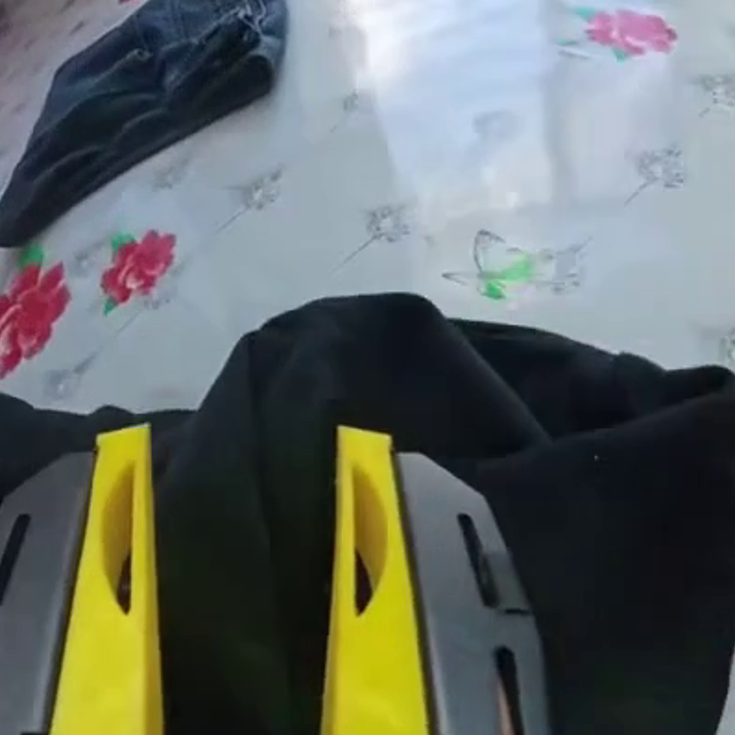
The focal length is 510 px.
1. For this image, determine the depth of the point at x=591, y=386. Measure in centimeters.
22.5
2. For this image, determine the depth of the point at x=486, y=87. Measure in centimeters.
37.1
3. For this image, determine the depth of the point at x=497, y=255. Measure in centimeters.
30.6
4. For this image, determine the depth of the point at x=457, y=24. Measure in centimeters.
41.7
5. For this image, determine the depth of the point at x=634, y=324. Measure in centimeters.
26.7
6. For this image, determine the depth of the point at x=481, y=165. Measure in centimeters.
34.0
